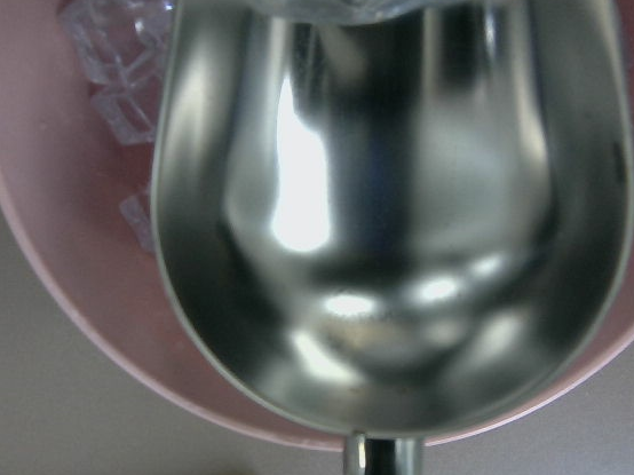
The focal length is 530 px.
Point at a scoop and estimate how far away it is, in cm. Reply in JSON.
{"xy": [393, 202], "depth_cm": 13.1}
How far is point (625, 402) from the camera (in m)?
0.26
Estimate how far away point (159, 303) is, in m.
0.18
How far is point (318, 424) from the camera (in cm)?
12.0
